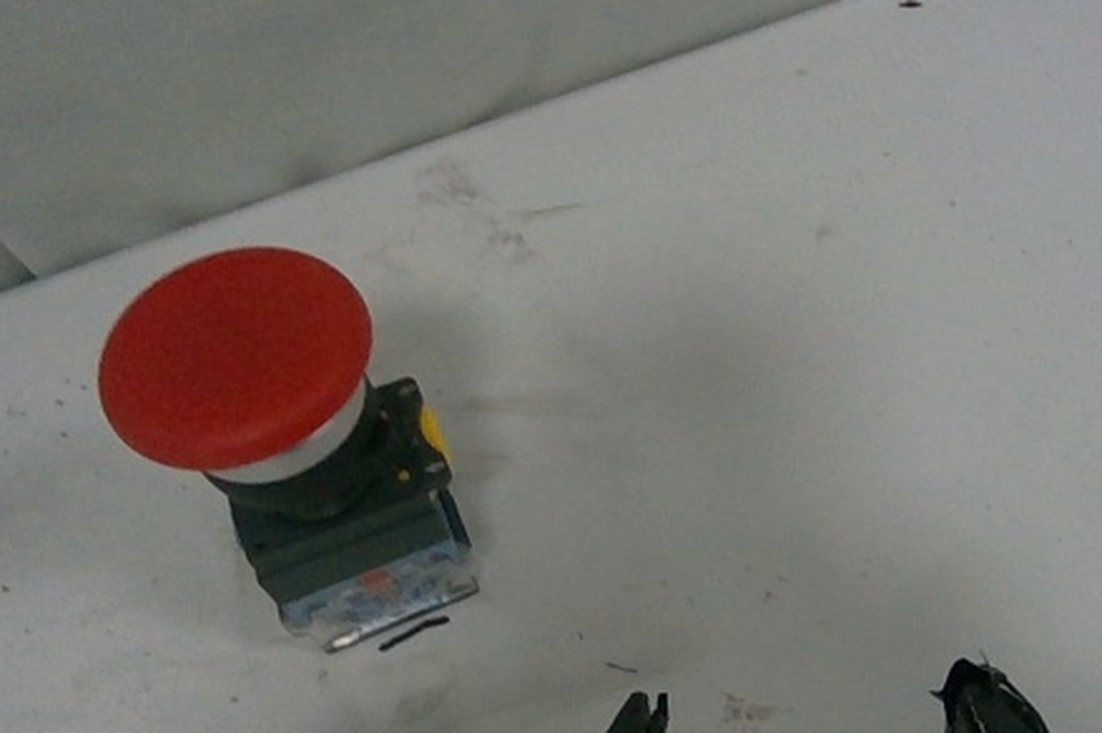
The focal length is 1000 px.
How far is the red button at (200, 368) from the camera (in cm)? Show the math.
Actual size ≈ 3.7 cm
Edges: (101, 402), (368, 313)
Size in pixels = √((368 − 101)² + (402 − 313)²) = 281 px
Depth = focal length × actual size ÷ size in pixels = 1000 × 3.7 ÷ 281 = 13.2 cm
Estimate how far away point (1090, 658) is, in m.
0.191
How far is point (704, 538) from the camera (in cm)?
20.5
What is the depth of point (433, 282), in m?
0.238
